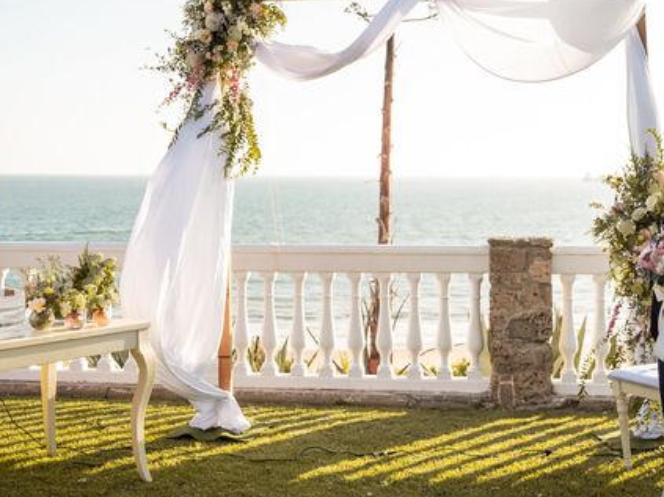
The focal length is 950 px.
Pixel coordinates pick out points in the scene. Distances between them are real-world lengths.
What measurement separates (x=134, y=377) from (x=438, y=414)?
7.02 feet

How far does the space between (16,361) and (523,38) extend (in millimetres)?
3039

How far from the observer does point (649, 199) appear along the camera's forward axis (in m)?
3.57

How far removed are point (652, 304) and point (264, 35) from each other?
288 cm

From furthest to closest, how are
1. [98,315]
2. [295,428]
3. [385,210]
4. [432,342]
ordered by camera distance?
1. [432,342]
2. [385,210]
3. [295,428]
4. [98,315]

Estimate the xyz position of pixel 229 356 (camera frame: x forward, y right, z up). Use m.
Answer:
(5.93, -0.62, -0.66)

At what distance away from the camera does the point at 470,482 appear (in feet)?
15.5

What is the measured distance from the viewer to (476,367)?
6.35 metres

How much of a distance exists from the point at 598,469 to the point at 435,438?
1.02 m

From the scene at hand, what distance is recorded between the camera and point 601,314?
6.10 m

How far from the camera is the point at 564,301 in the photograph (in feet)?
20.5

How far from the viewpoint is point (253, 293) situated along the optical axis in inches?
1101

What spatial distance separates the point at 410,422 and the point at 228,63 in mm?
2459

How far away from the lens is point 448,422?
593 centimetres

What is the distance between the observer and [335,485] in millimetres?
4732

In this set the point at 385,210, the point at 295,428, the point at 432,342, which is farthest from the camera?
the point at 432,342

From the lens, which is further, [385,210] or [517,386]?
[385,210]

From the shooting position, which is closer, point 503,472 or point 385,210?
point 503,472

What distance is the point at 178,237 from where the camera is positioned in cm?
550

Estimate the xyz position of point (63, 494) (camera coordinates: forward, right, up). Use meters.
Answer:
(4.65, -1.27, -1.16)

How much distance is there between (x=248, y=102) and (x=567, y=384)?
9.01ft

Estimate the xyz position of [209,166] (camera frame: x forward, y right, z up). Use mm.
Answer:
(5611, -717, 481)
